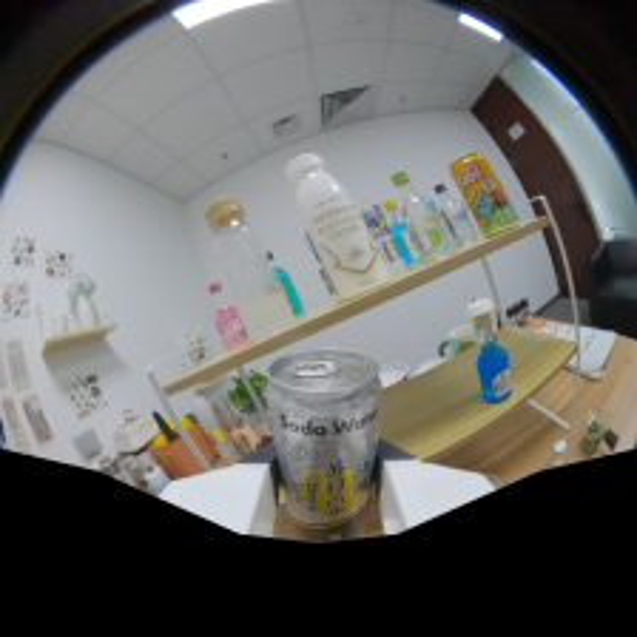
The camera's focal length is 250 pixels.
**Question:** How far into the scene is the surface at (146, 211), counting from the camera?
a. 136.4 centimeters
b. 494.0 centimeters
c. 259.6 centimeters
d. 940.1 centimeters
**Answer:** a. 136.4 centimeters

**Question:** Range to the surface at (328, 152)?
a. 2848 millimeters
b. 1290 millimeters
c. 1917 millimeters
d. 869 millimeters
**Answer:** c. 1917 millimeters

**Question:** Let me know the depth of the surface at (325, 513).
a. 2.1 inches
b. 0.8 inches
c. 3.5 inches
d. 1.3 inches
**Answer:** c. 3.5 inches

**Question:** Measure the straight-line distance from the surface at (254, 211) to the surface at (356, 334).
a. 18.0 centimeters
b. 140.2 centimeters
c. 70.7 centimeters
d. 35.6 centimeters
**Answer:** b. 140.2 centimeters

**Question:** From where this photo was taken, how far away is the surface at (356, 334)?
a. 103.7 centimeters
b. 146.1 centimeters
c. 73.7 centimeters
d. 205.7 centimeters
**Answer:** d. 205.7 centimeters

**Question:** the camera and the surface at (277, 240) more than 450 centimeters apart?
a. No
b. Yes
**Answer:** a. No

